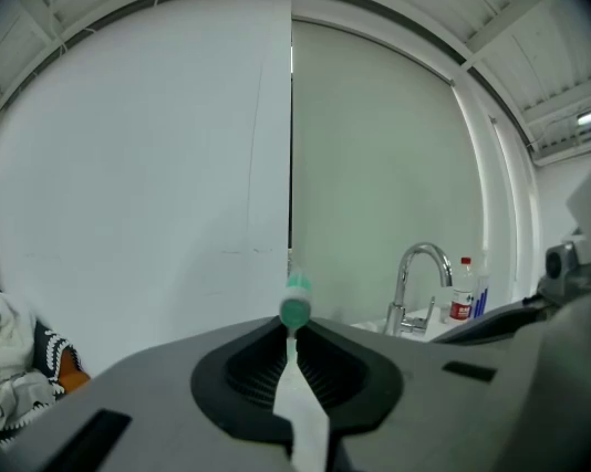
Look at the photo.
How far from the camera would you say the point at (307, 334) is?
About 88 mm.
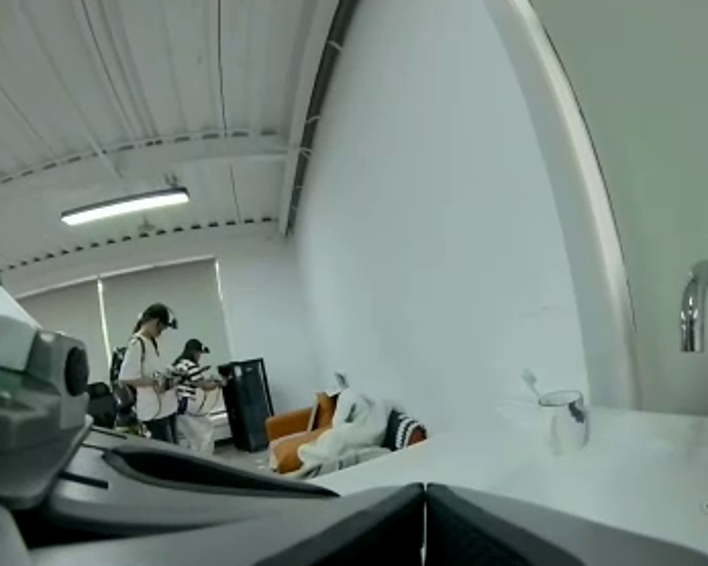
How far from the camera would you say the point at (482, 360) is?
About 738 mm.
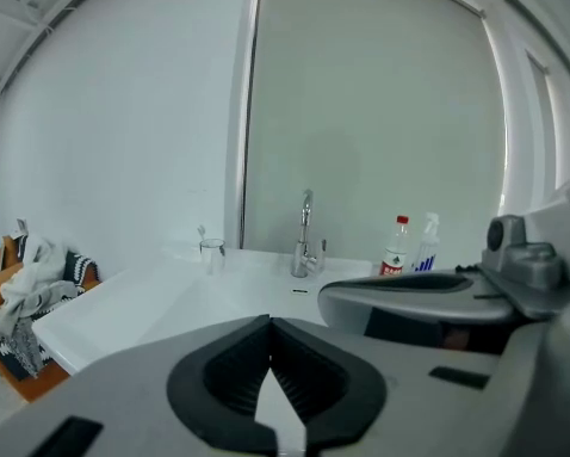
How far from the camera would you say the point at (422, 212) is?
About 719 mm.
